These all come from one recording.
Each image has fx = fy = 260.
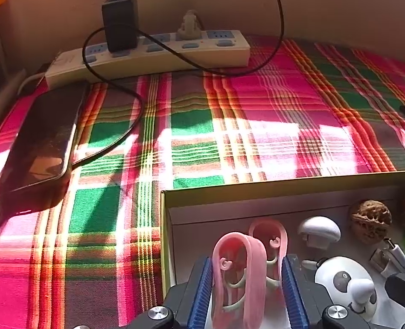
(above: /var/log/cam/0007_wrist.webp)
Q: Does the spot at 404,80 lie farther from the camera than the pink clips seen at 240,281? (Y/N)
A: Y.
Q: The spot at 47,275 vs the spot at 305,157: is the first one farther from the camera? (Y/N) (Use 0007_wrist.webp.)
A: N.
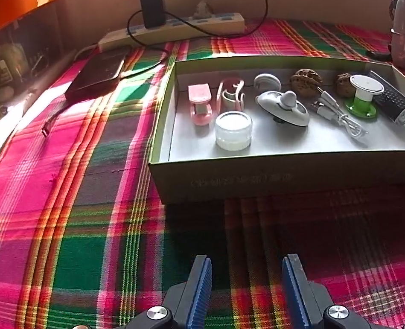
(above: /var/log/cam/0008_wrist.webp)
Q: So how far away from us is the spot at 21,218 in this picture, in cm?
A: Roughly 17.8 cm.
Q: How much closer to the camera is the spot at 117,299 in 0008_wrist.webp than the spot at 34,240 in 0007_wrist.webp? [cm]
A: 2.8 cm.
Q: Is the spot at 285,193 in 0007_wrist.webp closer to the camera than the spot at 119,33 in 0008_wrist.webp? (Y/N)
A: Y.
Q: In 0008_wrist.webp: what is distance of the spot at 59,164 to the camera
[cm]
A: Roughly 21.6 cm.
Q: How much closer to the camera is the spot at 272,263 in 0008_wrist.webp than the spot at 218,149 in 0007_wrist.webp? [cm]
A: 7.4 cm.
